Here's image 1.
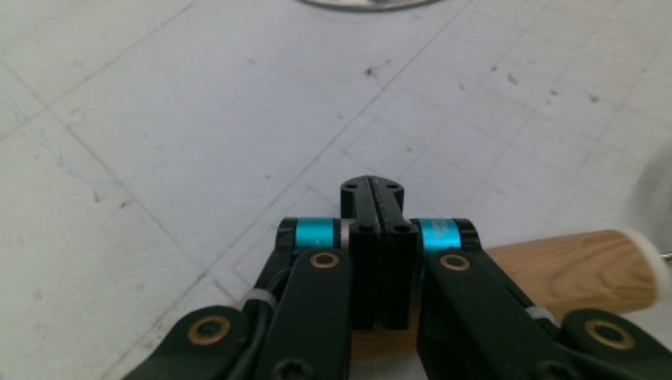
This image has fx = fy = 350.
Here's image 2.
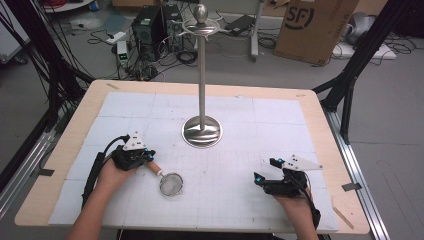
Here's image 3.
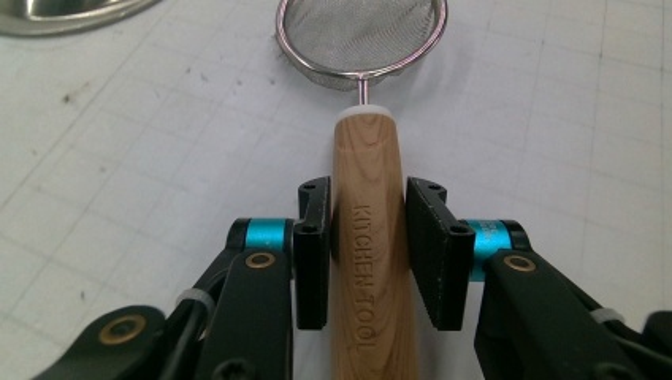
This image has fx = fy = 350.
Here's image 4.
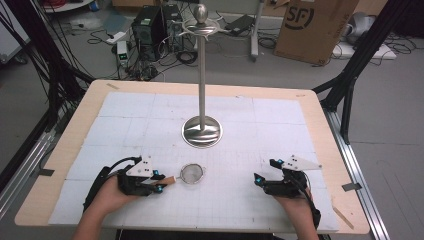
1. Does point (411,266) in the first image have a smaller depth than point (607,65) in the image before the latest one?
yes
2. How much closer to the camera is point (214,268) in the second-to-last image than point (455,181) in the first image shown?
51 millimetres
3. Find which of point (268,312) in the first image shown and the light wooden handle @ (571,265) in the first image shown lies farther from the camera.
the light wooden handle @ (571,265) in the first image shown
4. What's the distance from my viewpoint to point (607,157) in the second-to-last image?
128 millimetres
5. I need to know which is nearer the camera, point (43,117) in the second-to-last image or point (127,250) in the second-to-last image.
point (127,250) in the second-to-last image
